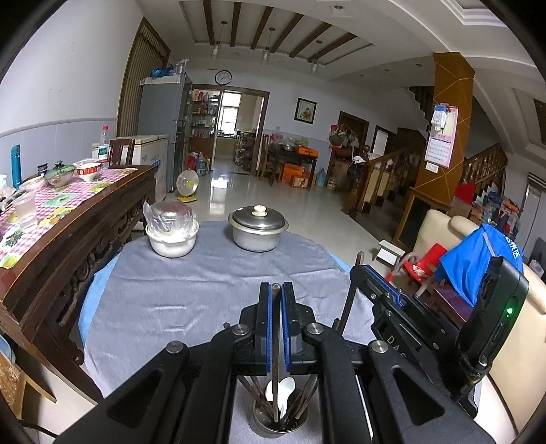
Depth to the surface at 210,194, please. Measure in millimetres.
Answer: About 3058 mm.
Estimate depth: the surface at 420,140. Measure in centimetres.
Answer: Estimated at 402.2 cm.
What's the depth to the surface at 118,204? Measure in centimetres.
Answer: About 58.0 cm.
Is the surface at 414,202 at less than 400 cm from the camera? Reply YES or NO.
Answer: YES.
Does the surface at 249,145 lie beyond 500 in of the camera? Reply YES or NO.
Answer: NO.
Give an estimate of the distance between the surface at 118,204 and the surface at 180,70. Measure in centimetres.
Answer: Best guess: 273.5 cm.
